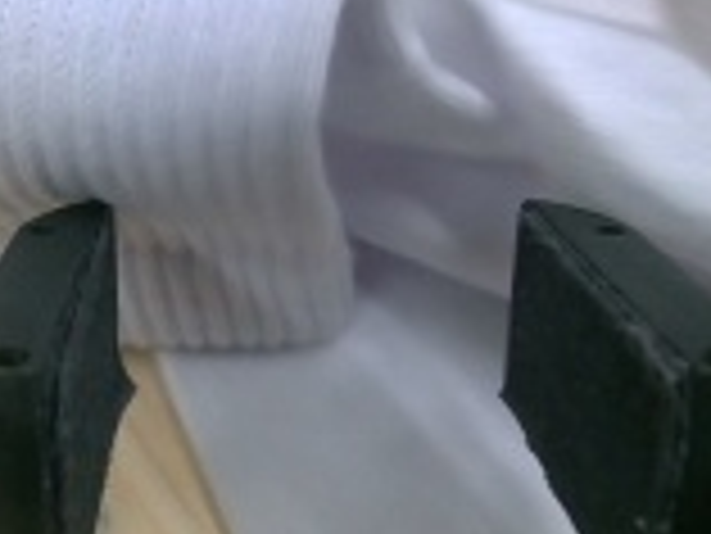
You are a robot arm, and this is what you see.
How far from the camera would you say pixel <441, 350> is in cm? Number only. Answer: 13.3
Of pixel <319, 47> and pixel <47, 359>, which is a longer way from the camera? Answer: pixel <319, 47>
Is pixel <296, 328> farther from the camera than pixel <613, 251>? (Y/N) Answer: Y.
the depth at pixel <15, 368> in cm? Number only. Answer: 6.6
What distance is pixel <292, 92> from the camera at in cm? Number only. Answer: 9.6
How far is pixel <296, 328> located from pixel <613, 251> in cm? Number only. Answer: 5.2
